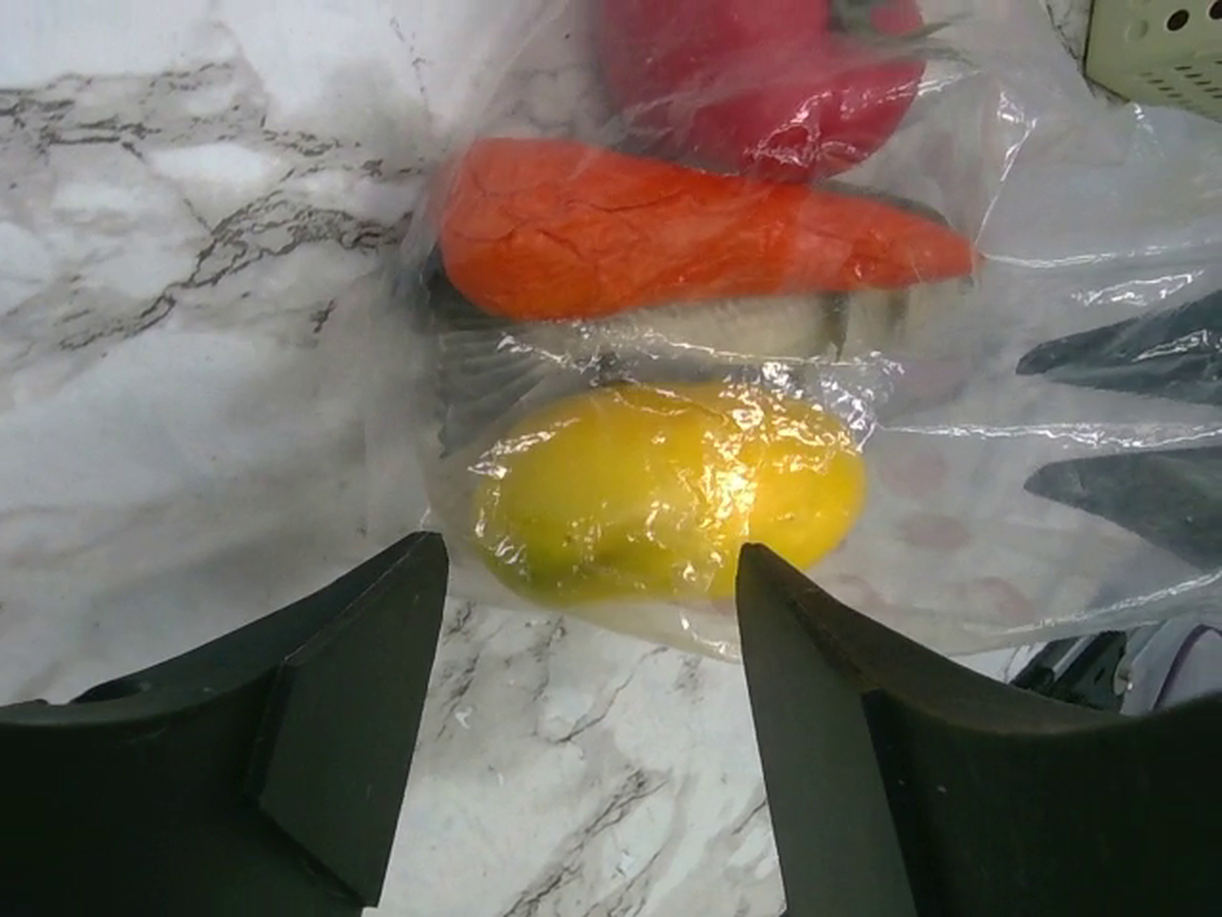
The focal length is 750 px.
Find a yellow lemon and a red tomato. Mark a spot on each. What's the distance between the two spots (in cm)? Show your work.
Yellow lemon: at (625, 491), depth ≈ 16.1 cm
Red tomato: at (825, 90), depth ≈ 17.2 cm
Offset in the image plane ≈ 10.4 cm
Depth offset = 17.2 - 16.1 = 1.1 cm
Total distance = √(offset in the image plane² + depth offset²) = √(10.4² + 1.1²) = 10.5 cm
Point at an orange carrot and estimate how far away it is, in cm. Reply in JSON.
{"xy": [558, 228], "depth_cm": 15.6}
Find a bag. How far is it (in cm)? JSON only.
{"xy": [732, 272], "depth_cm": 17.8}
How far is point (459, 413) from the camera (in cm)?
18.2
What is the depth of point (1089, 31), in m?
0.360
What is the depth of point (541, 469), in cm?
15.9
